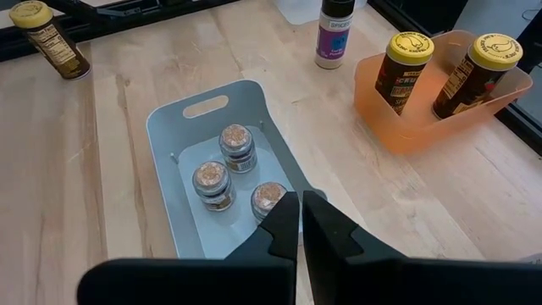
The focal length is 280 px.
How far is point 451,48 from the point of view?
1.326ft

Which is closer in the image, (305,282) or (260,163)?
(305,282)

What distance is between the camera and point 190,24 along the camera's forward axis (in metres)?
0.532

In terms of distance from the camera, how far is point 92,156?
0.374m

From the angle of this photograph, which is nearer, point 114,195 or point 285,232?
point 285,232

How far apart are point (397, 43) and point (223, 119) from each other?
8.97 inches

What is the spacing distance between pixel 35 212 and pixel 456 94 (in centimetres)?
54.9

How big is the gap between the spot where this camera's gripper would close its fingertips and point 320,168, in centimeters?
24.9

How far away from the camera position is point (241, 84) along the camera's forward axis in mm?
329

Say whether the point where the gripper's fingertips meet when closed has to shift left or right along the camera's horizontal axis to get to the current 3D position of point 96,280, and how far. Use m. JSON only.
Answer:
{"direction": "left", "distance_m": 0.034}

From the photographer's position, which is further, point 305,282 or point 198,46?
point 198,46

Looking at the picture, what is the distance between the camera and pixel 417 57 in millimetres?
299

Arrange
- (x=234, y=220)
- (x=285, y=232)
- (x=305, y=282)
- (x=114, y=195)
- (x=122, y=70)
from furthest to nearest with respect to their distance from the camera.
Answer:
1. (x=122, y=70)
2. (x=114, y=195)
3. (x=234, y=220)
4. (x=305, y=282)
5. (x=285, y=232)

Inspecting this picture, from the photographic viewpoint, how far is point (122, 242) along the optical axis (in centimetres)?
30.9

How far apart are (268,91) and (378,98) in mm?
169

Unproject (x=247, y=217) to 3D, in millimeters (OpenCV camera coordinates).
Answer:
(-29, 74, 319)

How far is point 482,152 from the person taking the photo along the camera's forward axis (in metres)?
0.355

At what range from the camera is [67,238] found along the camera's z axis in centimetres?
31.4

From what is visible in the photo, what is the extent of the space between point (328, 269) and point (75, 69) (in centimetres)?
53.9

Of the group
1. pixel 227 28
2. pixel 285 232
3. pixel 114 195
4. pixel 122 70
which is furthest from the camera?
pixel 227 28

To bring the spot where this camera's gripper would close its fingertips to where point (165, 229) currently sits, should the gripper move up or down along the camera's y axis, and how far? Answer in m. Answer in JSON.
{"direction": "down", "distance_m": 0.069}

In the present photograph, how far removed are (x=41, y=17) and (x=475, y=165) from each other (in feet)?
2.028

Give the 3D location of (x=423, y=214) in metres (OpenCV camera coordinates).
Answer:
(0.175, 0.070, 0.315)

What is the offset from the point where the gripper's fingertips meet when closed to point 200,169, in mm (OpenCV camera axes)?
(-87, -2, 180)

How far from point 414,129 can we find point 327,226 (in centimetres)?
27.4

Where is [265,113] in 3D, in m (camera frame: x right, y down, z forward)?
(-0.009, -0.051, 0.343)

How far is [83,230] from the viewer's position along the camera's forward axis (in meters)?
0.318
